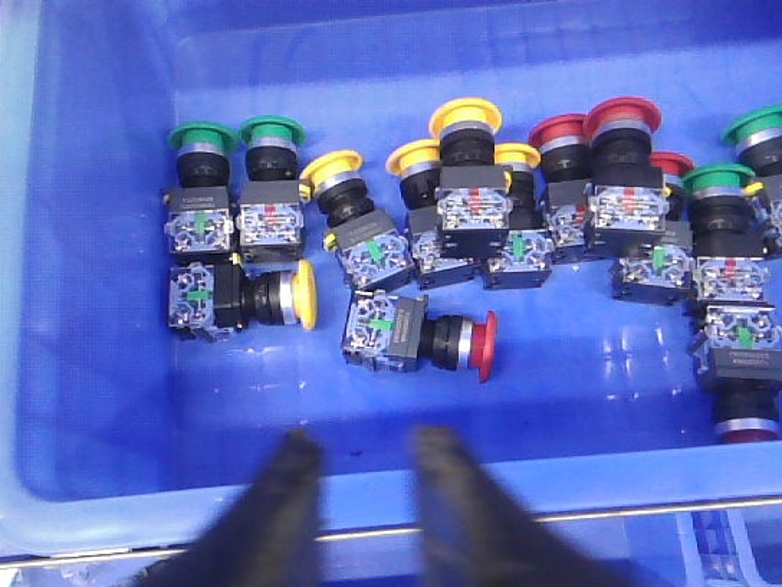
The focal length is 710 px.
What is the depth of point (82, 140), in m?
0.287
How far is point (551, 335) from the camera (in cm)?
38.6
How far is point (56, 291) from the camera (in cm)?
25.2
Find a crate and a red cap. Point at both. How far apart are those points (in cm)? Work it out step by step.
Crate: pixel (114, 435), depth ~ 29.1 cm
Red cap: pixel (485, 331), depth ~ 35.5 cm
Difference in the image plane ~ 16.8 cm
Depth difference = 35.5 - 29.1 = 6.4 cm
Total distance = sqrt(difference in the image plane**2 + depth difference**2) = sqrt(16.8**2 + 6.4**2) = 18.0 cm
